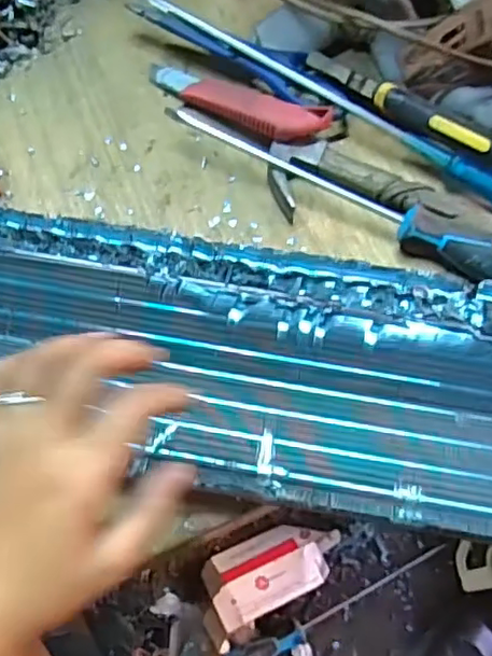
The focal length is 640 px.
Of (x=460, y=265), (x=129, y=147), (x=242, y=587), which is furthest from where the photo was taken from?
(x=242, y=587)

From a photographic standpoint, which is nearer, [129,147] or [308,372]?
[308,372]

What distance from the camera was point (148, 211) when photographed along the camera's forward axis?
501 millimetres

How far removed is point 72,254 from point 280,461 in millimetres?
195

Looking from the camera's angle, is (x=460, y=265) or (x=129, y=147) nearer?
(x=460, y=265)

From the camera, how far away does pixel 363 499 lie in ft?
1.278

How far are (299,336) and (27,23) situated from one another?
36.0 cm

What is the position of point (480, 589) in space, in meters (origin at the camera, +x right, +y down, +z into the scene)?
(0.249, 0.280, 0.694)

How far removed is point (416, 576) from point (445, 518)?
376 mm

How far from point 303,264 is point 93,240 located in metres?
0.142

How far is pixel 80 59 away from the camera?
552mm

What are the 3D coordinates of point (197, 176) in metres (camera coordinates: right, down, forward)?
(-0.039, -0.120, 0.513)

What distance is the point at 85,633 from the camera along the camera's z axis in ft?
2.015

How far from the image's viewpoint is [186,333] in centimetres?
42.8

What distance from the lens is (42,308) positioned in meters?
0.432

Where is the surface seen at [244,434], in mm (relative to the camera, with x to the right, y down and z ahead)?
(-1, 68, 404)

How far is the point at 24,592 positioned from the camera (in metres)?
0.255

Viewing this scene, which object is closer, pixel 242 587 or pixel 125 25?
pixel 125 25

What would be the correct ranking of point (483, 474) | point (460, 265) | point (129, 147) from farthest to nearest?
point (129, 147) → point (460, 265) → point (483, 474)

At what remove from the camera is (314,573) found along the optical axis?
2.245 ft

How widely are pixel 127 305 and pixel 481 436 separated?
0.245 meters

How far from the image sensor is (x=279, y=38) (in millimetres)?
542

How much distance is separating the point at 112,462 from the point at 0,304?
209 mm
